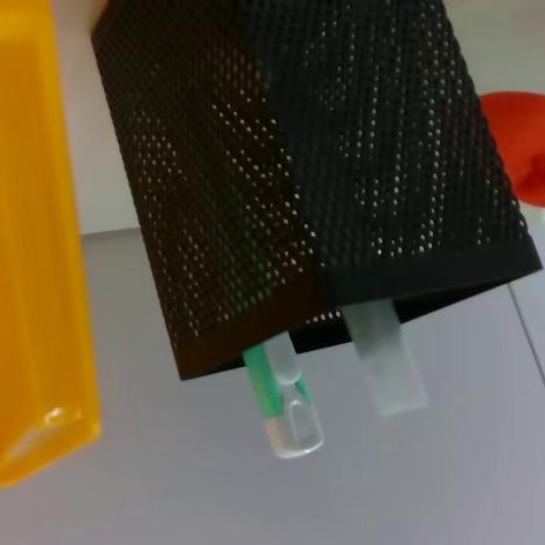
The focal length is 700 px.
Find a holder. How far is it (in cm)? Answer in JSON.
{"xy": [326, 174], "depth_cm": 15.3}
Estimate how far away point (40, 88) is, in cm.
10.9
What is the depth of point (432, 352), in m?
0.456
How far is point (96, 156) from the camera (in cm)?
30.3
